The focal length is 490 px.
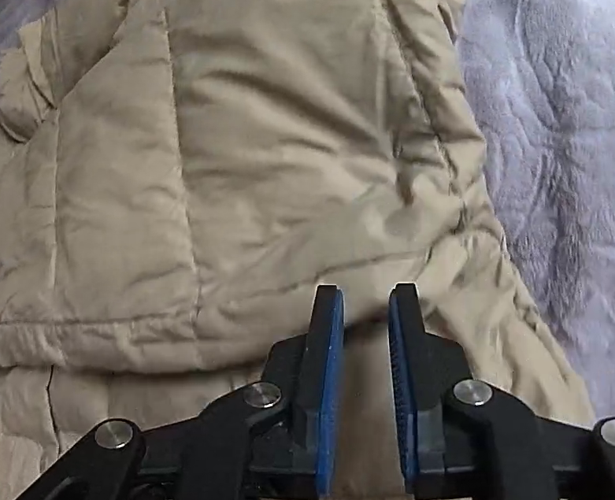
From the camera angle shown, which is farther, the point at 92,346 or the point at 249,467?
the point at 92,346

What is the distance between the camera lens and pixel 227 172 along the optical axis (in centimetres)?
17.2

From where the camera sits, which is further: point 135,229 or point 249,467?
point 135,229

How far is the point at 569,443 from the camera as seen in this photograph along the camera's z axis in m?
0.07

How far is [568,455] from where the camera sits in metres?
0.07

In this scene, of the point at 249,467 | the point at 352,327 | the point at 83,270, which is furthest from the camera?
the point at 83,270

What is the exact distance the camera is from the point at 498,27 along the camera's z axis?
6.65 inches

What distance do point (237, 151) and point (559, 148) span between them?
115 mm

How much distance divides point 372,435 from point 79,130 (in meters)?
0.19

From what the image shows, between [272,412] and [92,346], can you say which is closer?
[272,412]

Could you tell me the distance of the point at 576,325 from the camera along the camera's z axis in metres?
0.14

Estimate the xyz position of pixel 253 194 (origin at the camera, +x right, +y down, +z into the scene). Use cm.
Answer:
(-1.9, -1.9, 16.7)

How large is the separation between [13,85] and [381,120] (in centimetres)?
31.5

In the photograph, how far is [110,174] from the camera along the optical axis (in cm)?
19.8

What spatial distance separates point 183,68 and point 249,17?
0.119ft

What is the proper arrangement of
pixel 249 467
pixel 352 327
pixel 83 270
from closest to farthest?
pixel 249 467, pixel 352 327, pixel 83 270

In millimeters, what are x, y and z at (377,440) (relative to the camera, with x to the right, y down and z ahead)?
(19, 56, 134)

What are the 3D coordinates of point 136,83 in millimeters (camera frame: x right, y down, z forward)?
(-80, -72, 202)

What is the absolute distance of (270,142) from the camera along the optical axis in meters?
0.17

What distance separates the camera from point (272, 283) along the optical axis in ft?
0.50

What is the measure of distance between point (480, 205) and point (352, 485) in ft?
0.32

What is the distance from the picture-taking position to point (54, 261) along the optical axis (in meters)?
0.21

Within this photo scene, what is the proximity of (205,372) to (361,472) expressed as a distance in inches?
2.64
